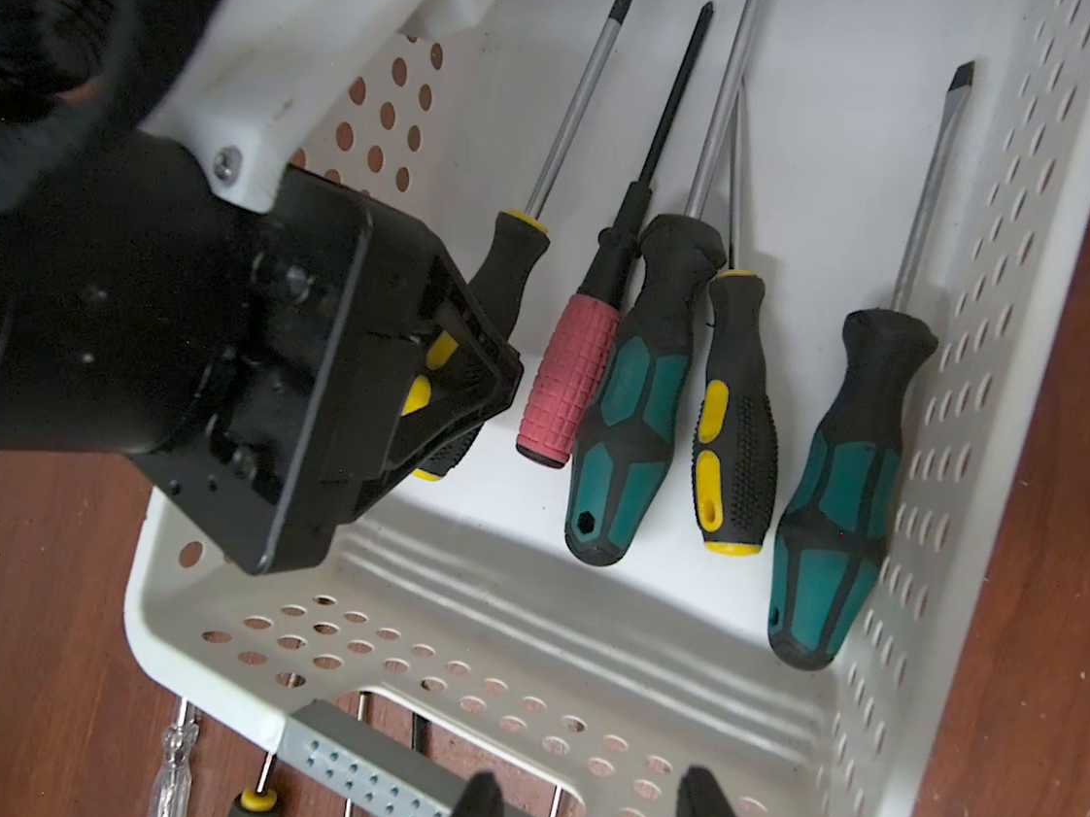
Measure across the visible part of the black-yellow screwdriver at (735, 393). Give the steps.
Physical span ≈ 14.4 cm
Edge pixels: (735, 107), (735, 556)
Span in the image = 556 − 107 = 449 px
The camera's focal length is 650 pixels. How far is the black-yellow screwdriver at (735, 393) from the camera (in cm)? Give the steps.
Depth = focal length × physical span ÷ span in the image = 650 × 14.4 ÷ 449 = 20.8 cm
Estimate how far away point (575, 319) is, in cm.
22.3
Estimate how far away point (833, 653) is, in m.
0.187
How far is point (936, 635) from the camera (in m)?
0.129
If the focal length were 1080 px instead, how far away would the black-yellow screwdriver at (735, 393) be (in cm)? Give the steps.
Depth = focal length × physical span ÷ span in the image = 1080 × 14.4 ÷ 449 = 34.6 cm
